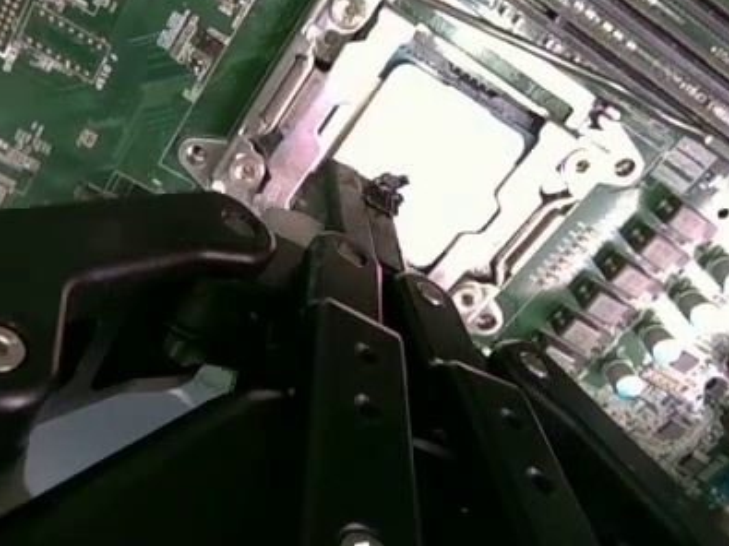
### Tell me the distance from the viewpoint to the cpu cover located at [296, 115]. Roughly is fine.
Measured from the camera, the cpu cover located at [296, 115] is 173 millimeters away.

### What's the distance from my viewpoint to the surface at [41, 340]? Roughly is fine.
From where the picture was taken, the surface at [41, 340] is about 71 millimeters away.

### At what distance from the camera does the green motherboard located at [131, 15] appear? Roughly is fine.
The green motherboard located at [131, 15] appears at a camera distance of 166 millimeters.

